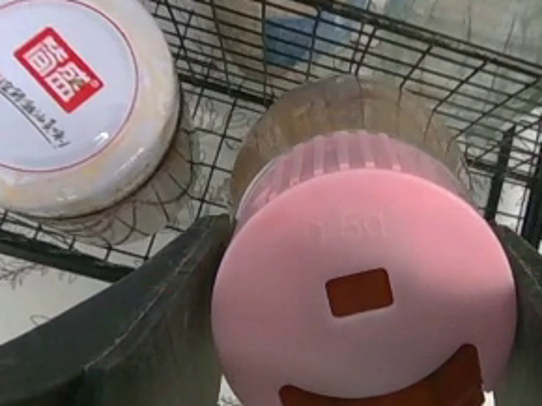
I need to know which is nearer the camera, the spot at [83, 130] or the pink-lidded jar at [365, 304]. the pink-lidded jar at [365, 304]
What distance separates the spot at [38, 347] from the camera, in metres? ~0.089 metres
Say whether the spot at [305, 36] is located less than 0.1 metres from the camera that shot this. no
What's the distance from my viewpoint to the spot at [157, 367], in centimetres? ~9.7 centimetres
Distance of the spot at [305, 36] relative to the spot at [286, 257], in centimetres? ~9.6 centimetres
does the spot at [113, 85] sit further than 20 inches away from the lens no
